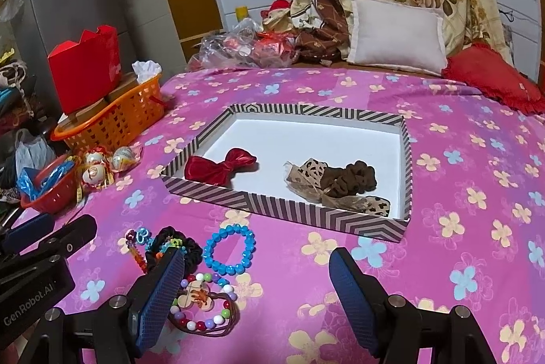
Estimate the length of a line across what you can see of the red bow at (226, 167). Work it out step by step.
Physical span ~ 10.1 cm
Edge pixels: (184, 175), (255, 162)
Span in pixels = sqrt((255 - 184)**2 + (175 - 162)**2) = 72 px
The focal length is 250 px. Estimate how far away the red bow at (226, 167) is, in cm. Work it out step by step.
Distance from the camera = focal length * physical span / span in pixels = 250 * 10.1 / 72 = 35.1 cm
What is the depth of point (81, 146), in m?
0.455
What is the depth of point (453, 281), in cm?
17.0
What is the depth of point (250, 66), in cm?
85.3
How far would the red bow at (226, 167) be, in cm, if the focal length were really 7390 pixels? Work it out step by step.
Distance from the camera = focal length * physical span / span in pixels = 7390 * 10.1 / 72 = 1036.7 cm
